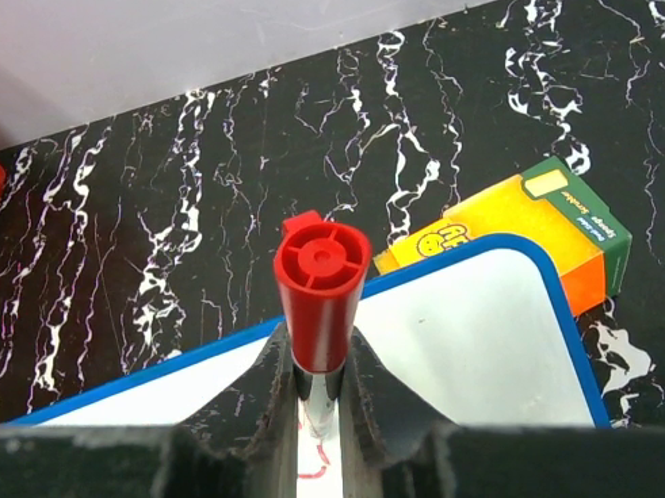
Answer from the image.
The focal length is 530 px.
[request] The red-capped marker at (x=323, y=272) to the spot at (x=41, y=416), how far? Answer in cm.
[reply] ~21 centimeters
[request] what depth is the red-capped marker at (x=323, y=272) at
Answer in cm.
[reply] ~7 centimeters
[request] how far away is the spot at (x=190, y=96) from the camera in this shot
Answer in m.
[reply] ~0.59 meters
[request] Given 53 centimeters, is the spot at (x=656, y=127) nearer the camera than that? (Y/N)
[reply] Y
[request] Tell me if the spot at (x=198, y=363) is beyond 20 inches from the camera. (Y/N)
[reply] N
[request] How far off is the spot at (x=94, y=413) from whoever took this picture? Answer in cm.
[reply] ~22 centimeters
